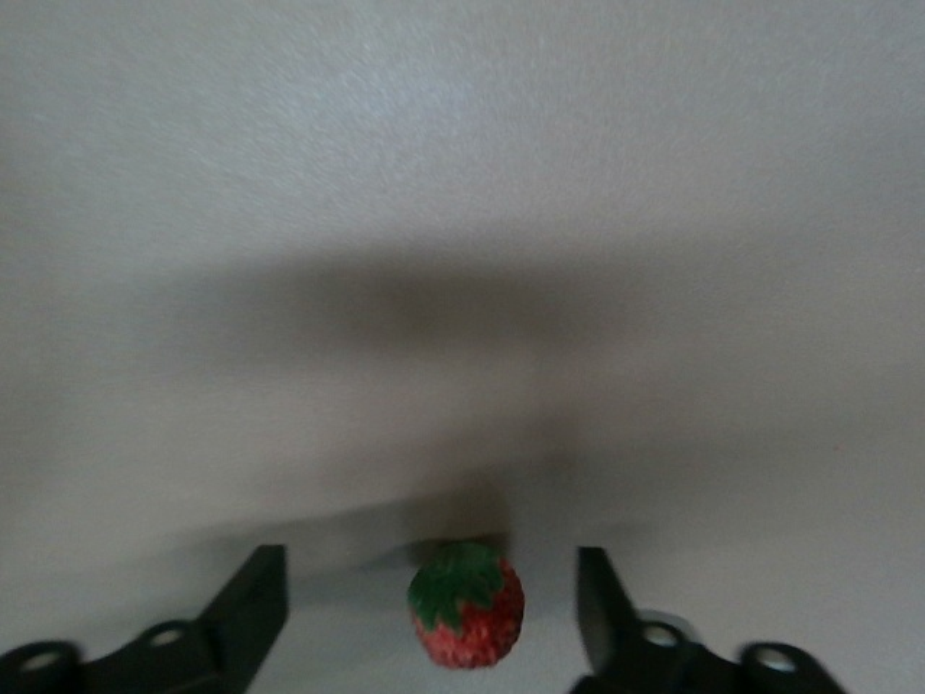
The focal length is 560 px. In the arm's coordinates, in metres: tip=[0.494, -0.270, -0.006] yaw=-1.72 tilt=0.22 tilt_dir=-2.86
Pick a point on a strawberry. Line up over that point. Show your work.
Strawberry: pixel (466, 605)
Where the gripper would land: (431, 565)
Offset right in the picture: about 0.008 m
Offset up in the picture: about 0.007 m (measured in the arm's xy plane; from this camera angle, the point appears below the landing spot)
Picture right, in the arm's axes = (cos(yaw), sin(yaw)) = (cos(-1.72), sin(-1.72)) = (-0.149, -0.989)
Picture up, in the arm's axes = (-sin(yaw), cos(yaw)) = (0.989, -0.149)
Move = offset right * picture right + offset up * picture up = 0.008 * (-0.149, -0.989) + 0.007 * (0.989, -0.149) = (0.006, -0.009) m
Target = tip + move = (0.494, -0.270) + (0.006, -0.009) = (0.500, -0.279) m
Length of the move = sqrt(0.006^2 + (-0.009)^2) = 0.011 m
Already lined up (within 0.02 m)? 0.011 < 0.02, so yes
